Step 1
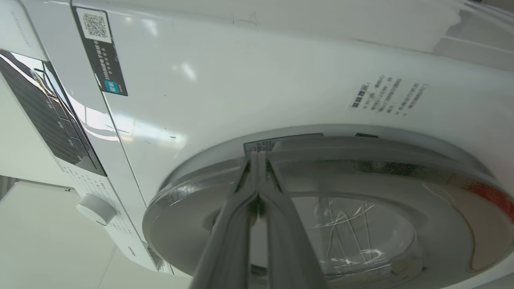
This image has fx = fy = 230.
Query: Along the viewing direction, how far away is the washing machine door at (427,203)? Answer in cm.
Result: 20.4 cm.
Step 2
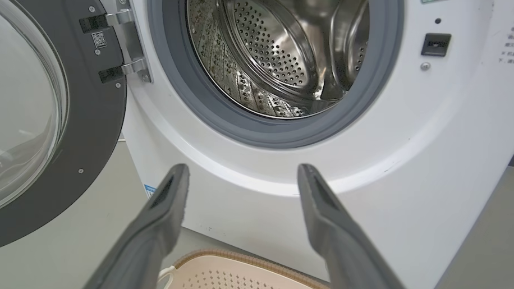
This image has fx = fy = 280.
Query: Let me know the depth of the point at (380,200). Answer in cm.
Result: 39.4 cm.
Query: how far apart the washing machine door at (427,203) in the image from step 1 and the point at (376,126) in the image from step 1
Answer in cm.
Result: 8.7 cm.
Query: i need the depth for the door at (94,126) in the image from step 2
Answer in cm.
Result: 41.9 cm.
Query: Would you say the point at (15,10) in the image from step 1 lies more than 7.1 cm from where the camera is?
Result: Yes.
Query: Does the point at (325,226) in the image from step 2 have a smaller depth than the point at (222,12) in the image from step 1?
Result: Yes.
